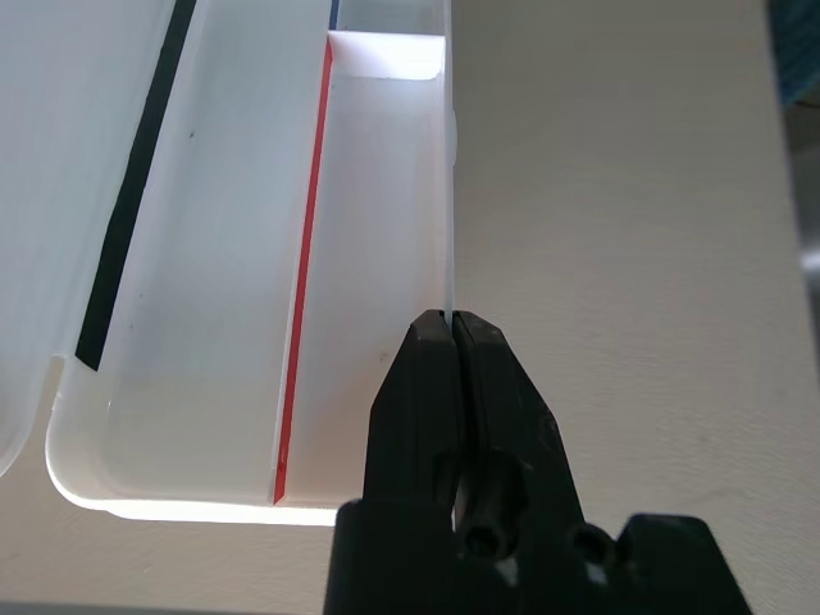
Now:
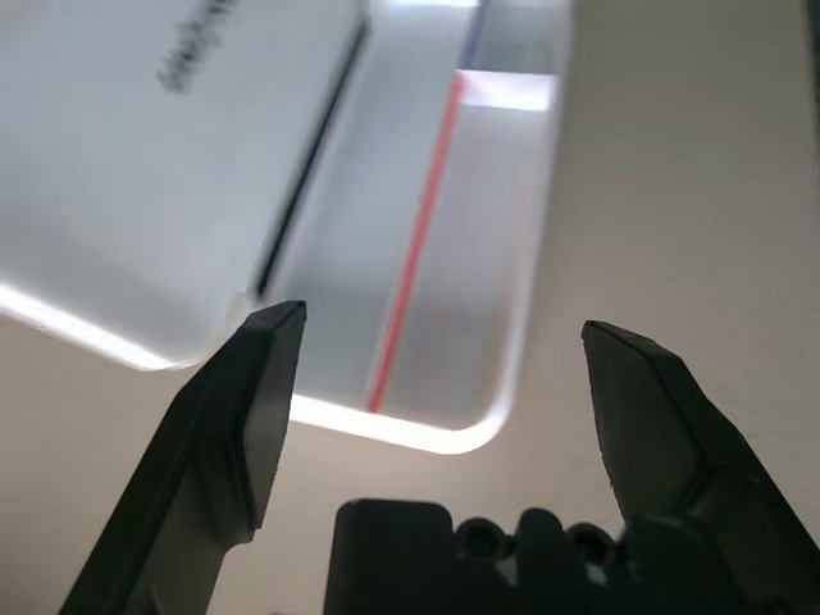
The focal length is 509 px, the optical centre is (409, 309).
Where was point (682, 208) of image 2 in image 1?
[691, 182]
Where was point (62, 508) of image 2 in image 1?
out of view
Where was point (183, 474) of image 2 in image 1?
on the gripper
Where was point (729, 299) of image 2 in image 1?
[756, 288]
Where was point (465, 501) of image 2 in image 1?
hidden
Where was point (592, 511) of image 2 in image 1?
hidden
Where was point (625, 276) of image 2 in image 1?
[635, 267]
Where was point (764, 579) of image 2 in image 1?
on the gripper
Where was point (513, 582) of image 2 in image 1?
on the gripper
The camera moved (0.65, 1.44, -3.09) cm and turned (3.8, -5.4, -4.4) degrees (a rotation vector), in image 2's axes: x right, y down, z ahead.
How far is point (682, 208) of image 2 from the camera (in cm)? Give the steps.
Same point in image 1: (691, 182)
Lens distortion: small
Without the rotation = (691, 182) rotated by (-3.8, 5.4, 4.4) degrees = (761, 236)
Parallax in x = 761 - 682 = 79 px
Pixels from centre = 761 - 409 = 352 px
Depth = (focal length * move right - pixels from centre * move ahead) / parallax = (509 * 0.65 - 352 * (-3.09)) / 79 = (330.85 - (-1087.68)) / 79 = 1418.53 / 79 = 18.0 cm
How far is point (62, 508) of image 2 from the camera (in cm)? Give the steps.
Same point in image 1: out of view, so can't triangulate
Depth by eye ≈ 17.6 cm
